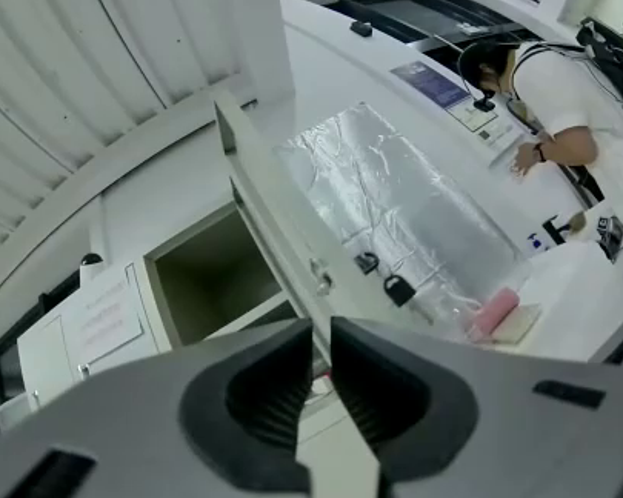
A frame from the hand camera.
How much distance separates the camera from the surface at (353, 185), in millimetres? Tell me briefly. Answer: The depth of the surface at (353, 185) is 545 millimetres.
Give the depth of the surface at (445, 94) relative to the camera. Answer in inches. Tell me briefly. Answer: Looking through the camera, the surface at (445, 94) is about 42.7 inches away.
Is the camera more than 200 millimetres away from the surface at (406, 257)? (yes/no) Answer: Yes.
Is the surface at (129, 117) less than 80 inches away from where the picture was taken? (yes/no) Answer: Yes.
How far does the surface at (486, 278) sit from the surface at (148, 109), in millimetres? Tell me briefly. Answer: Between the surface at (148, 109) and the surface at (486, 278), the distance is 1697 millimetres.
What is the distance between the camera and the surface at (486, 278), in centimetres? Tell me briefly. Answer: The surface at (486, 278) sits 44.5 centimetres from the camera.
